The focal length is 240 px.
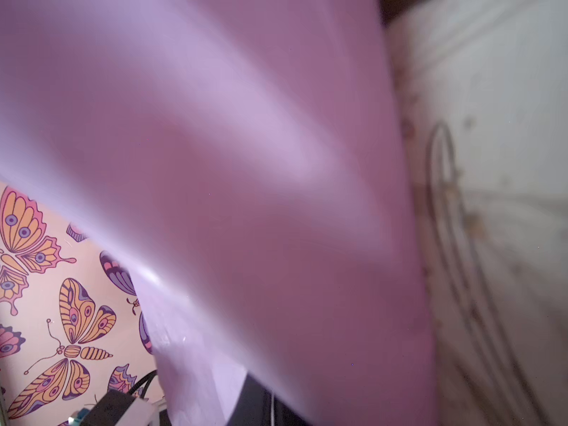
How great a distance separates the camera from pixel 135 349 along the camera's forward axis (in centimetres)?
65.9

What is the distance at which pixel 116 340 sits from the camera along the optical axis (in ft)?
2.069

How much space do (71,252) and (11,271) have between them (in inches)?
4.37

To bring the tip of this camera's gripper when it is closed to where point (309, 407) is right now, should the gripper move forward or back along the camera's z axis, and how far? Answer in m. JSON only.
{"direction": "back", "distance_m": 0.035}

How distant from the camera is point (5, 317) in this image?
19.82 inches

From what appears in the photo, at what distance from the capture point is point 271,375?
0.203 feet

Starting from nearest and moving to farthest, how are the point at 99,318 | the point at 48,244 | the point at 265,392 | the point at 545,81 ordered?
the point at 545,81 → the point at 265,392 → the point at 48,244 → the point at 99,318

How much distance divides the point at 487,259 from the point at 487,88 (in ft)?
0.086

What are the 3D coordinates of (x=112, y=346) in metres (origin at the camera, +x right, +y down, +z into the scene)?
(-0.463, 0.337, 0.627)

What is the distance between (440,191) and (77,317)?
2.623 feet

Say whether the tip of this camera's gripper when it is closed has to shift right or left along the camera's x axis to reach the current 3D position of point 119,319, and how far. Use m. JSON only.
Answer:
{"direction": "left", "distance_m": 0.438}

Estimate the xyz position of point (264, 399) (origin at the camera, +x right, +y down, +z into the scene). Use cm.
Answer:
(-0.5, 4.5, 6.3)

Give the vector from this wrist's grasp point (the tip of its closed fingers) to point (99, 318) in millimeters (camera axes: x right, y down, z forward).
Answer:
(-473, 209, 506)

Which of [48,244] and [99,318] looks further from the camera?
[99,318]

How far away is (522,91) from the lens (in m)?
0.037

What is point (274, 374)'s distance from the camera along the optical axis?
0.062m

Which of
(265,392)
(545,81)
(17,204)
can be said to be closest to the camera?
(545,81)

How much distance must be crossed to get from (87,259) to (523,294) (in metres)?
0.747

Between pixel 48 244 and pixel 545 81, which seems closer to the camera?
pixel 545 81

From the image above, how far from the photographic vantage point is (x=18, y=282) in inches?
19.90

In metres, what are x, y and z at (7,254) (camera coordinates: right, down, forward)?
(-0.602, 0.084, 0.488)

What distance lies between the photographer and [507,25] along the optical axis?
0.121 ft

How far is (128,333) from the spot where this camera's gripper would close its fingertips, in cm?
74.0

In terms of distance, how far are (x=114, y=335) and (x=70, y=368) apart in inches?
4.41

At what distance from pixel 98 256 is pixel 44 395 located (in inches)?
13.50

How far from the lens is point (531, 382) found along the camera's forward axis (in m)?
0.040

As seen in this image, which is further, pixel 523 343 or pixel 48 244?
pixel 48 244
